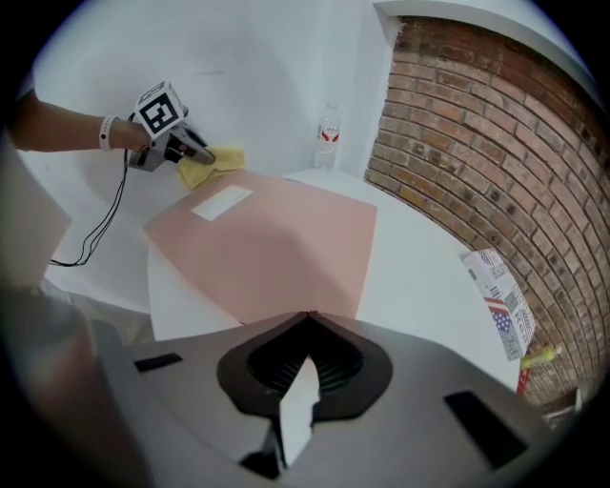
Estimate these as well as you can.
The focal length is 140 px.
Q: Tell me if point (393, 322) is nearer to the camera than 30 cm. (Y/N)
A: Y
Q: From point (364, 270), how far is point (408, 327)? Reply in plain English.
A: The vector from point (364, 270) to point (408, 327) has a length of 11.1 cm.
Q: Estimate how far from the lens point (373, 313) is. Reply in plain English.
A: The camera is separated from point (373, 313) by 16.7 cm.
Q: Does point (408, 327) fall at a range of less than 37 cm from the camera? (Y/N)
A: Y
